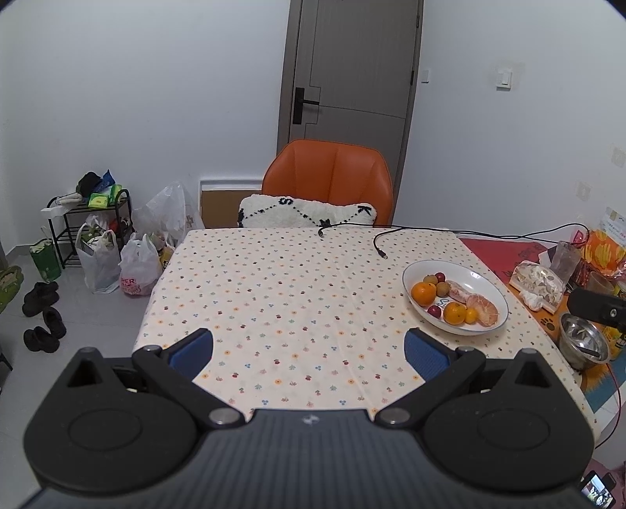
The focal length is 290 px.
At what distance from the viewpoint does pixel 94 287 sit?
140.0 centimetres

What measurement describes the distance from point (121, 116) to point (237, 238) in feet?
4.974

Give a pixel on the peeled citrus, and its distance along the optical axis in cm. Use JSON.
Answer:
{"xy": [483, 308], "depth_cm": 41.9}

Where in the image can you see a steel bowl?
(583, 345)

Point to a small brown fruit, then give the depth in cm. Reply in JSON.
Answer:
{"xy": [429, 279], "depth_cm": 49.6}

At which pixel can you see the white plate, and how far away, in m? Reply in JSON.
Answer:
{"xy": [484, 284], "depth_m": 0.487}

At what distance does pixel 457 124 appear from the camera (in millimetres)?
1279

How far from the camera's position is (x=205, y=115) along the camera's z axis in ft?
4.933

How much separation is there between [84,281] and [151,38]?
1.601 m

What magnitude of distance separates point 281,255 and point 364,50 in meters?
1.610

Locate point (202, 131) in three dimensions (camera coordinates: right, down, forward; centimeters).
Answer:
(-65.2, -78.7, 155.3)

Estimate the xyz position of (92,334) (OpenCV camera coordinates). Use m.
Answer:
(-1.140, 0.381, 1.174)

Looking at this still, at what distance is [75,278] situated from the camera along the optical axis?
4.945ft

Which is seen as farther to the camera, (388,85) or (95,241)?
(388,85)

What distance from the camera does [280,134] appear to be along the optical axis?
165.1 centimetres

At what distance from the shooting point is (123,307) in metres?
1.380

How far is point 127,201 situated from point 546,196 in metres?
2.224

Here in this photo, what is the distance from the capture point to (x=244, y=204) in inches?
38.61

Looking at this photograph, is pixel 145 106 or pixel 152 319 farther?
pixel 145 106

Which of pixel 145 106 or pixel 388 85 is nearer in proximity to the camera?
pixel 145 106

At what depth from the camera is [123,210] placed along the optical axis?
155.1 cm

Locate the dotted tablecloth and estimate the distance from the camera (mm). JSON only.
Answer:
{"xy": [290, 290], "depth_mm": 481}
